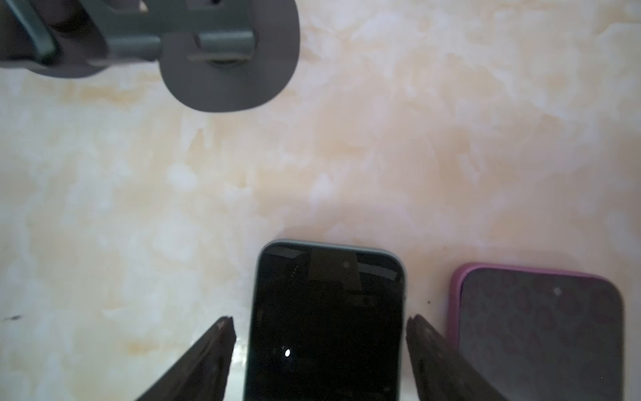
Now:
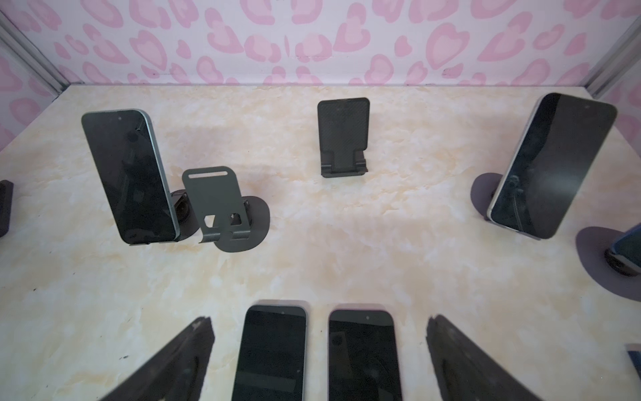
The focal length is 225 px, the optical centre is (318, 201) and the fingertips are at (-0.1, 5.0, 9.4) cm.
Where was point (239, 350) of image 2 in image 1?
[250, 327]
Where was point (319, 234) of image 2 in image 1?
[428, 77]
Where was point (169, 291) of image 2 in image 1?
[80, 193]
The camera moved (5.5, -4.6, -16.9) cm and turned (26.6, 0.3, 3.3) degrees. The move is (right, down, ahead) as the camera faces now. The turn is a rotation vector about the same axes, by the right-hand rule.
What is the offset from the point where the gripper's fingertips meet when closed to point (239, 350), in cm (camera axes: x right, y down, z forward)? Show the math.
In image 1: (250, 327)
Lens distortion: small
Corrected for the turn = (250, 327) rotated by (-26.6, -0.3, -3.3) degrees = (226, 541)
Parallax in y = 541 - 350 = 191 px
Pixels from centre = 541 - 201 = 340 px
Depth = (focal length * move down - pixels from centre * move ahead) / parallax = (225 * (-4.6) - 340 * (-16.9)) / 191 = (-1035 - (-5746)) / 191 = 4711 / 191 = 24.7 cm
Right of the camera ≈ -8.7 cm
Down from the camera ≈ 15.4 cm
Offset = (right, down, depth) - fingertips = (-8.7, 15.4, 24.7) - (-0.1, 5.0, 9.4) = (-8.6, 10.4, 15.3) cm
Would the fingertips close on that exact spot? no
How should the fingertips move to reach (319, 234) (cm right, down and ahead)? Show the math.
In image 1: (428, 77)
Lens distortion: small
Corrected for the turn = (428, 77) rotated by (-26.6, -0.3, -3.3) degrees = (409, 187)
Parallax in x = 409 - 319 = 90 px
Pixels from centre = 409 - 318 = 91 px
Depth = (focal length * move right - pixels from centre * move ahead) / parallax = (225 * 5.5 - 91 * (-16.9)) / 90 = (1237.5 - (-1537.9)) / 90 = 2775.4 / 90 = 30.8 cm
Right of the camera ≈ 0.2 cm
Down from the camera ≈ 4.2 cm
Offset = (right, down, depth) - fingertips = (0.2, 4.2, 30.8) - (-0.1, 5.0, 9.4) = (0.3, -0.8, 21.4) cm
Would the fingertips close on that exact spot? no
